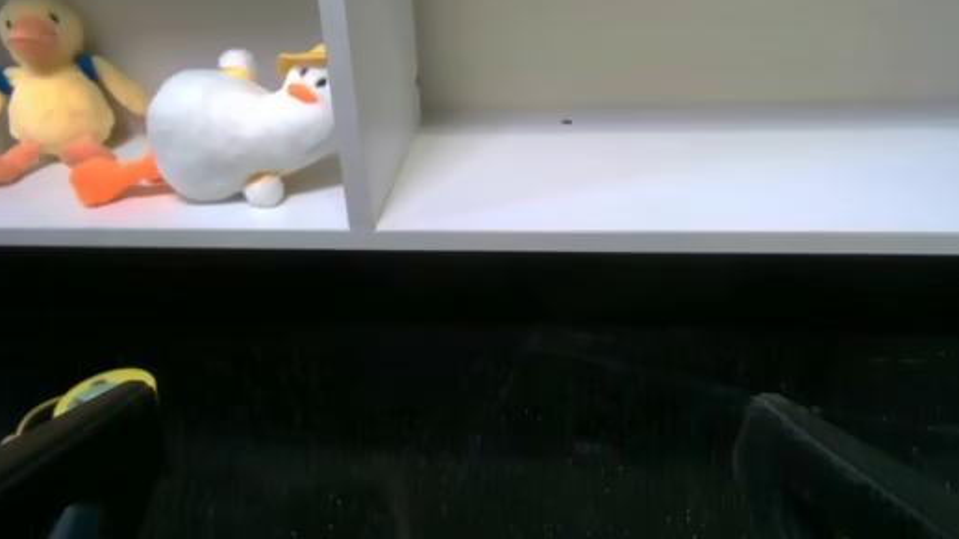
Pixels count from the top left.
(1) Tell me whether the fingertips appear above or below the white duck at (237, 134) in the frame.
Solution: In the frame, the fingertips are below the white duck at (237, 134).
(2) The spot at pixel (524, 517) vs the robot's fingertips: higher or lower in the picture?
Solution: In the picture, the spot at pixel (524, 517) appears lower than the robot's fingertips.
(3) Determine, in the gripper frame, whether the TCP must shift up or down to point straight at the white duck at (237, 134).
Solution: You'd move down.
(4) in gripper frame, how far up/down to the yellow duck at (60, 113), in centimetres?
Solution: You'd move 6 centimetres down.
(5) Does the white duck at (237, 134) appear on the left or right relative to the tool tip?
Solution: Confirmed: left.
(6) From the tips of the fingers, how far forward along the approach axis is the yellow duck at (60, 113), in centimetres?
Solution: Estimated 31 centimetres.
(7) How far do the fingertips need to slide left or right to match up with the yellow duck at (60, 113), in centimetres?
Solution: I'd say 27 centimetres left.
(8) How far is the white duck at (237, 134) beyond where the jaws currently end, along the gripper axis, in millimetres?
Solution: About 237 millimetres along the axis.
